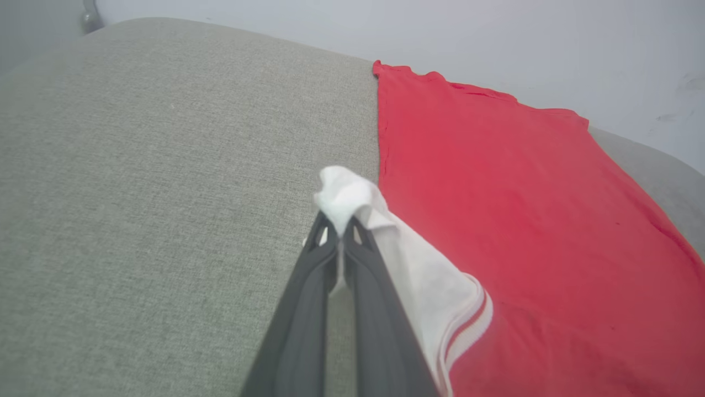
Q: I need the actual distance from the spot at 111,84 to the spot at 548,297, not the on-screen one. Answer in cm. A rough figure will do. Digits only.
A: 42
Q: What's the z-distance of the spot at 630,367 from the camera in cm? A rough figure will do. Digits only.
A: 17
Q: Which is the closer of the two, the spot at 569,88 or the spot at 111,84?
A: spot at 111,84
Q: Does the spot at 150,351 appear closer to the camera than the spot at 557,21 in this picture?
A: yep
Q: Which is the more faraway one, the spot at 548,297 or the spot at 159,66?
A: spot at 159,66
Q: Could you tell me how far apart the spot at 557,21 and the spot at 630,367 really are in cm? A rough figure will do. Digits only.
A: 63
